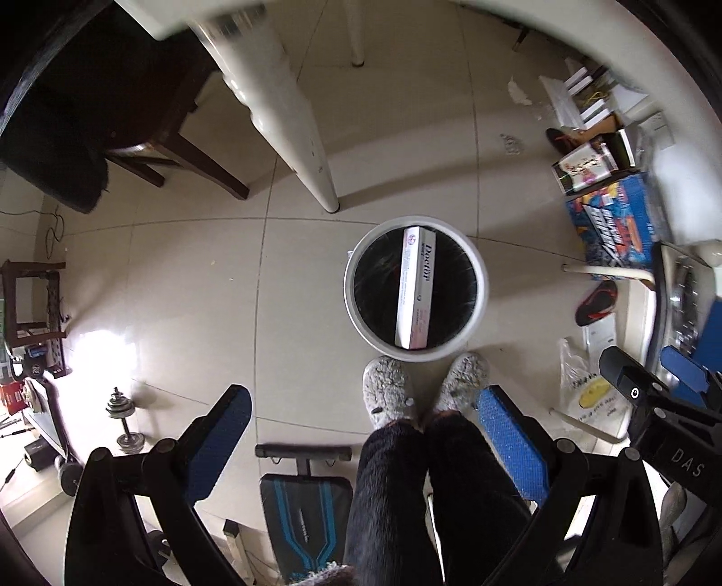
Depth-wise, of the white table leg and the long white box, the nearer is the white table leg.
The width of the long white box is 2.3 in.
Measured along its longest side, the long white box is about 8.4 in.
